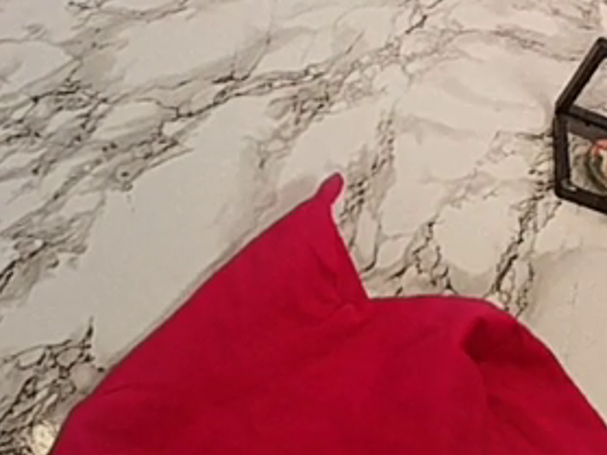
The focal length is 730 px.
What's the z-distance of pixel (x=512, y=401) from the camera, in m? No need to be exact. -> 0.35 meters
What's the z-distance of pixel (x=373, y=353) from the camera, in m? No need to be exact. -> 0.35 meters
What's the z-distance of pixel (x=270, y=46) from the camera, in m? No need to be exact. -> 0.47 meters
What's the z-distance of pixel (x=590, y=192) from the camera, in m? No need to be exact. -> 0.44 meters
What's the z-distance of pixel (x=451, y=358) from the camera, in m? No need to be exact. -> 0.34 meters
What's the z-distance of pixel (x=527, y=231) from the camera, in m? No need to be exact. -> 0.43 meters
